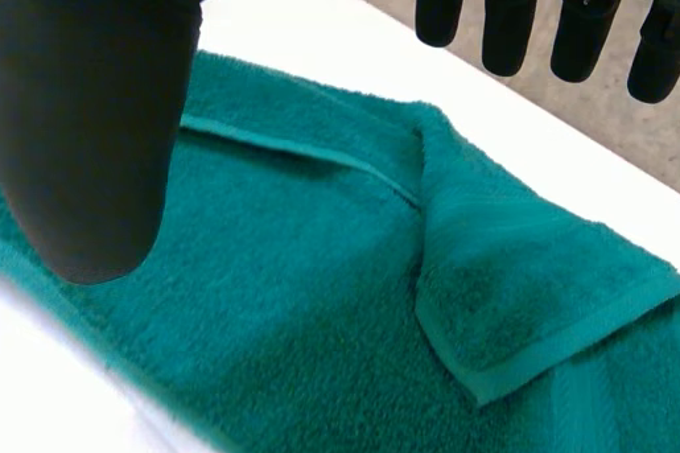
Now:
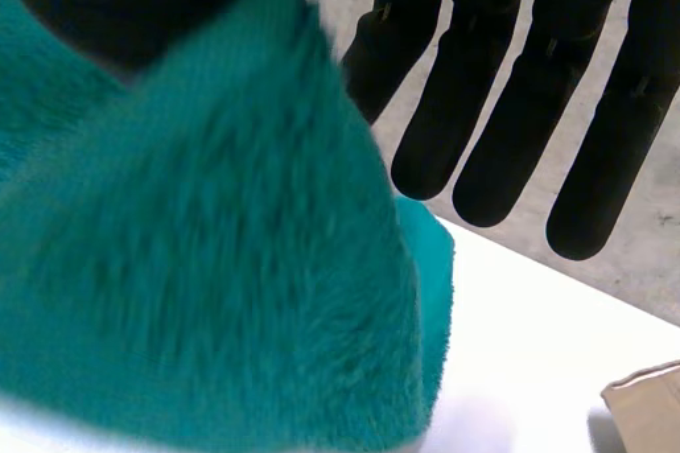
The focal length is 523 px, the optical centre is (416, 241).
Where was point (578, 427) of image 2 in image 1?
out of view
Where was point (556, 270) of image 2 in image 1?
out of view
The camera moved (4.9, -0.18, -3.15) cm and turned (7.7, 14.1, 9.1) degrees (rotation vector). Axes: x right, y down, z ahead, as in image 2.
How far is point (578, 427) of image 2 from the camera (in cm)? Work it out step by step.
Match in image 1: out of view, so can't triangulate
Estimated depth: about 33.1 cm
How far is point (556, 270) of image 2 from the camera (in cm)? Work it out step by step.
Match in image 1: out of view, so can't triangulate
Estimated depth: about 62.3 cm
